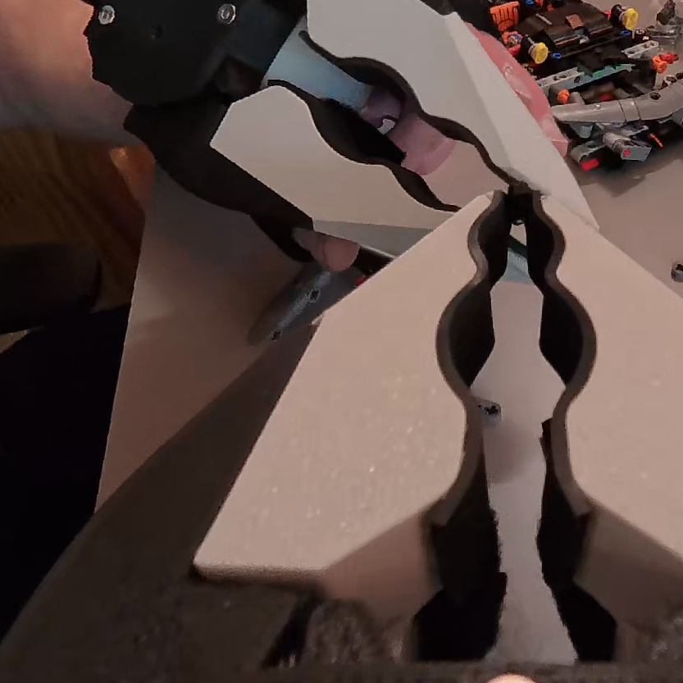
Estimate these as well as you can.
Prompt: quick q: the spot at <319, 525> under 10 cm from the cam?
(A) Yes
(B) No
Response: (A)

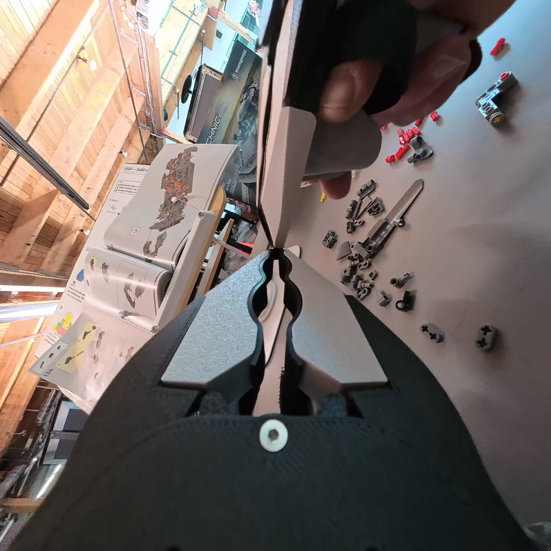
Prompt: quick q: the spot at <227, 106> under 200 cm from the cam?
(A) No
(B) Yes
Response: (B)

